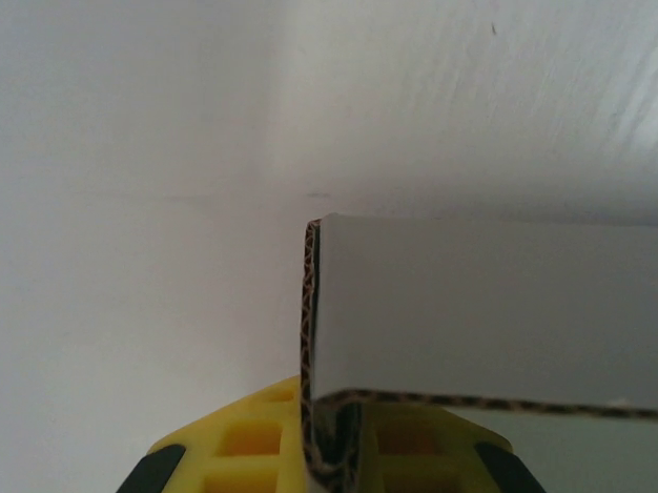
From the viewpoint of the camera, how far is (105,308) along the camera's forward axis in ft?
0.406

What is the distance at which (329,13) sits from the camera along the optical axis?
8.1 centimetres

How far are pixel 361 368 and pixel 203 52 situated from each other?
7.4cm

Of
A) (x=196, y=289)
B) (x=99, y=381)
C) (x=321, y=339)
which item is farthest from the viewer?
(x=99, y=381)

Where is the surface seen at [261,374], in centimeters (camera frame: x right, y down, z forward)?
(-2.0, 3.8, 12.2)

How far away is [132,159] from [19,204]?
0.041 meters

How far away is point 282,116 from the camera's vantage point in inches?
3.58

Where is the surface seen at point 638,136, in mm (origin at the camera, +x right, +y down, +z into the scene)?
(61, -22, 80)

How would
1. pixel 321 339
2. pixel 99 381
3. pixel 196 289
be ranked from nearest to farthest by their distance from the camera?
1. pixel 321 339
2. pixel 196 289
3. pixel 99 381

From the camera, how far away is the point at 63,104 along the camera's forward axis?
0.326 feet

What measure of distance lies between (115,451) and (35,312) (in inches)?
2.38

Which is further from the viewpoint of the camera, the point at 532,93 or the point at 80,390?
the point at 80,390

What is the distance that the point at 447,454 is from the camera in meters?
0.061

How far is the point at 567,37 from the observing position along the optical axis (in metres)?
0.076

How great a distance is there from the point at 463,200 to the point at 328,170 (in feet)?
0.101

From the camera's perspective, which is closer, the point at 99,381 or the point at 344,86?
the point at 344,86

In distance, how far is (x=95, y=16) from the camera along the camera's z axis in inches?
3.53

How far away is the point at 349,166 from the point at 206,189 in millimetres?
36

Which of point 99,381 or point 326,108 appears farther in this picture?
point 99,381

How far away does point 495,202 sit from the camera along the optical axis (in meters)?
0.090

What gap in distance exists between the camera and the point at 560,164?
3.33 inches

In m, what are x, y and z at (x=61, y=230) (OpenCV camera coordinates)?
(-0.075, -0.004, 0.115)

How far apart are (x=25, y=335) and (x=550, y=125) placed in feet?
0.536
